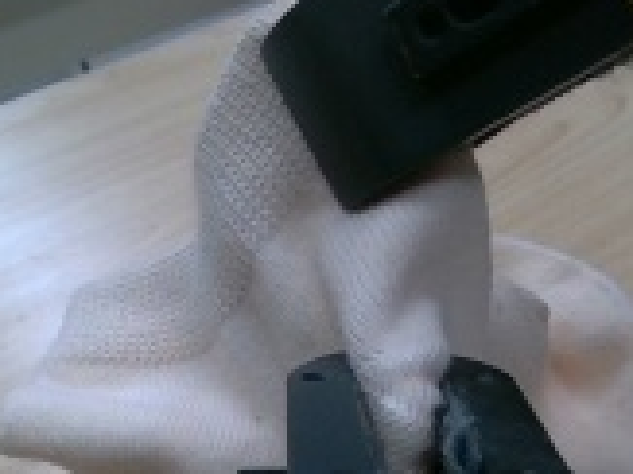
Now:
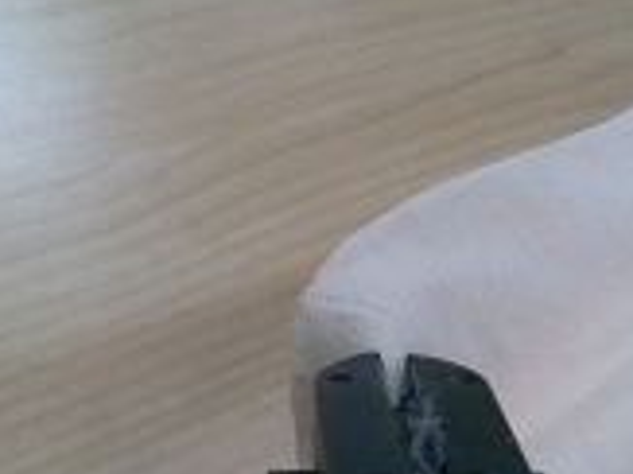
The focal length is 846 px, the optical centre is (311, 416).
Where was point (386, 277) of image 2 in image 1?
moved
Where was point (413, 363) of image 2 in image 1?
moved
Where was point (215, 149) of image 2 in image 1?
out of view
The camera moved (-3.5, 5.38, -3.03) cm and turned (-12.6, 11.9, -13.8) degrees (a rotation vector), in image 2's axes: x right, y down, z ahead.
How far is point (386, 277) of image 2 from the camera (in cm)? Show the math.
Same point in image 1: it moved, so can't triangulate
Depth ≈ 11.5 cm
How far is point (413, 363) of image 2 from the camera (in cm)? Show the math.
Same point in image 1: it moved, so can't triangulate
Depth ≈ 10.5 cm
